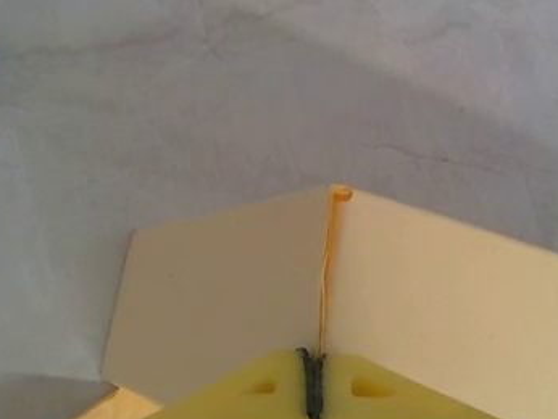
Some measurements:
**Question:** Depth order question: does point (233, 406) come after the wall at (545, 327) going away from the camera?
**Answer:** no

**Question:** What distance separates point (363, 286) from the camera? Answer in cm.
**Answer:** 10.6 centimetres

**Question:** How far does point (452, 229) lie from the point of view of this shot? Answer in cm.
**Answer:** 11.7 centimetres

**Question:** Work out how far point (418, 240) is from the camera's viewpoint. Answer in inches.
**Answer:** 4.4 inches

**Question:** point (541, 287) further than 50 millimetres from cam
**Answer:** yes

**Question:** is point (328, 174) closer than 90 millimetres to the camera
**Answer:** no

